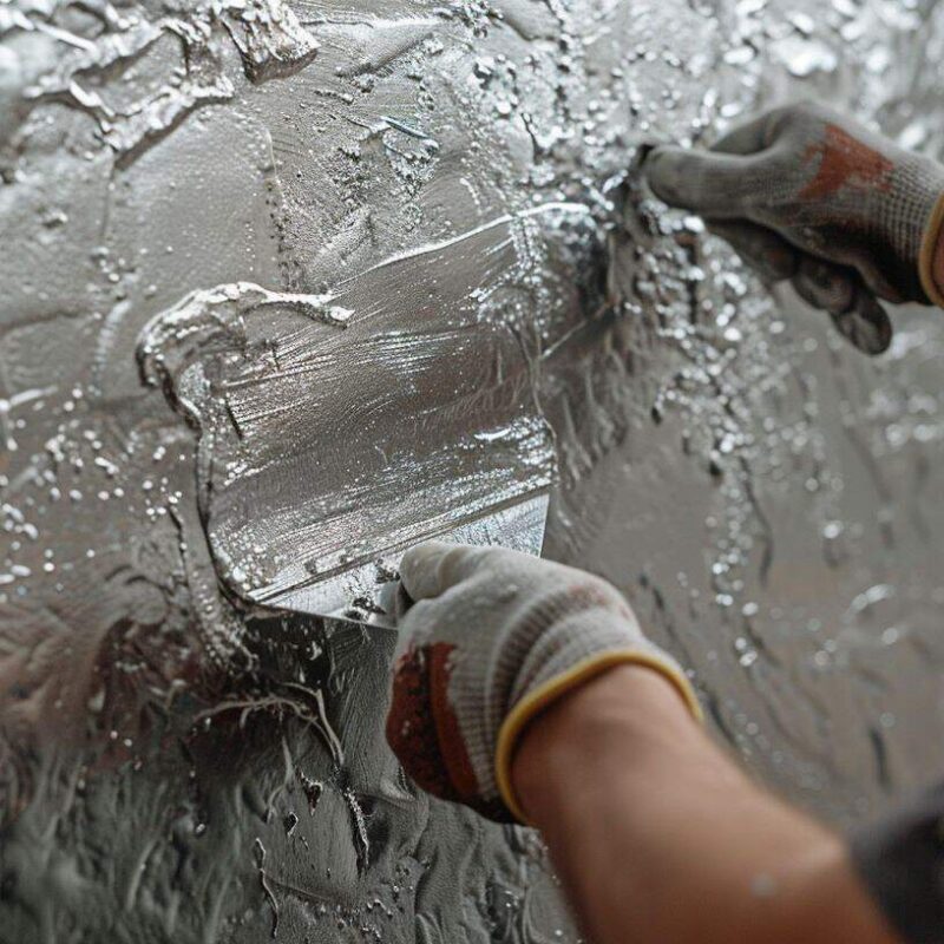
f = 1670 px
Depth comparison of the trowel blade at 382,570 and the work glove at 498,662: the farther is the trowel blade.
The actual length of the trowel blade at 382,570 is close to 5.5 in.
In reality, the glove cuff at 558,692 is 2.9 in wide.
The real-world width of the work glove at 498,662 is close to 4.1 in.
